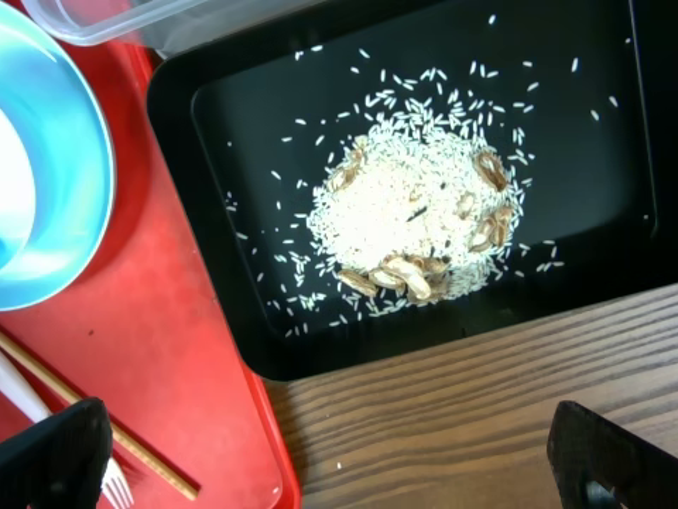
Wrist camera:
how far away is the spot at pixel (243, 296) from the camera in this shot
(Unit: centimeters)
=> 28.4 cm
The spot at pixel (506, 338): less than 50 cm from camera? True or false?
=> true
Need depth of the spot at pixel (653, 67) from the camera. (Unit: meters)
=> 0.246 m
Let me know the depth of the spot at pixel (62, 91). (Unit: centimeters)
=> 25.8 cm
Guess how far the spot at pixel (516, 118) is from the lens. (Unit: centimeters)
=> 26.1 cm
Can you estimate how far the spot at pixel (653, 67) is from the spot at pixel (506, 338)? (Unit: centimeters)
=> 17.5 cm
